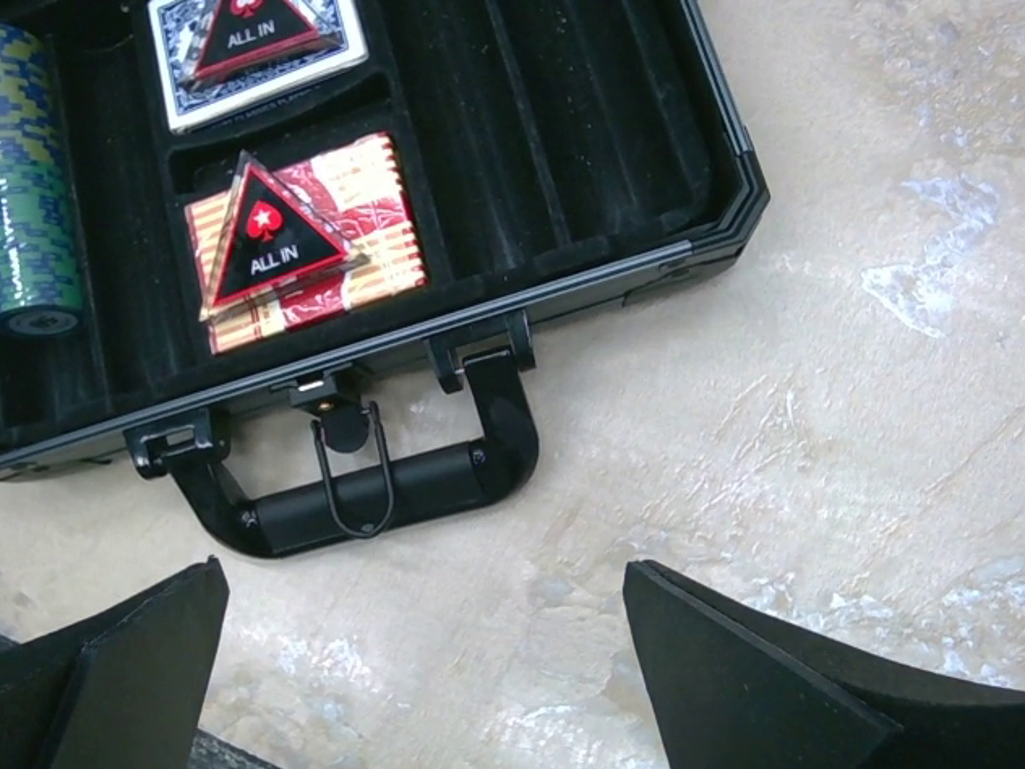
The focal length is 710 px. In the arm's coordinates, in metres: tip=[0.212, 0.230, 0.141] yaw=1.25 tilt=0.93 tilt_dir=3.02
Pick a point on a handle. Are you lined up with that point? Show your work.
Handle: pixel (454, 479)
Spot straight below the gripper: (514, 548)
Gap right in the image ≈ -0.018 m
Gap up in the image ≈ 0.026 m
Image right, in the arm's axes = (cos(yaw), sin(yaw)) = (cos(1.25), sin(1.25)) = (0.315, 0.949)
Image up, in the arm's axes = (-sin(yaw), cos(yaw)) = (-0.949, 0.315)
Move = gap right × image right + gap up × image up = -0.018 × (0.315, 0.949) + 0.026 × (-0.949, 0.315) = (-0.030, -0.009) m
Target = tip + move = (0.212, 0.230) + (-0.030, -0.009) = (0.182, 0.221) m
Length of the move = √((-0.030)² + (-0.009)²) = 0.031 m
Lined up (within 0.02 m)? 0.031 ≥ 0.02, so no
